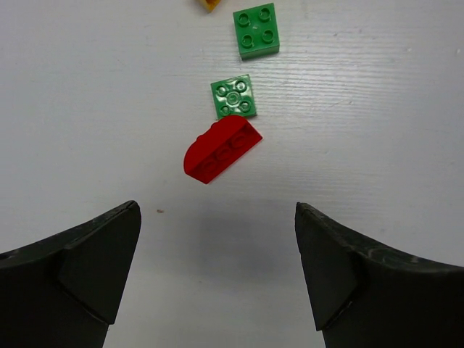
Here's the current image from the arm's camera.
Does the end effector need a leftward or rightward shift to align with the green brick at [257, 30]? right
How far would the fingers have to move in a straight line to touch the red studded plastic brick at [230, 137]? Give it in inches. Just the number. 3
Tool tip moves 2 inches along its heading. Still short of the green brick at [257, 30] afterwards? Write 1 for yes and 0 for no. 1
